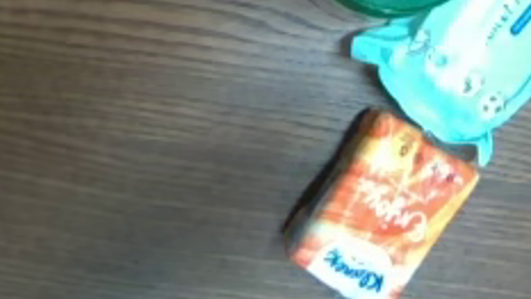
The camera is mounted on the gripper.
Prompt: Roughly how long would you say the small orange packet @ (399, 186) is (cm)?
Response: 7.3 centimeters

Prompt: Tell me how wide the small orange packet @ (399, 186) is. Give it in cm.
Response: 5.1 centimeters

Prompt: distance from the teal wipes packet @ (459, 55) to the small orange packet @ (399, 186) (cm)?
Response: 5.9 centimeters

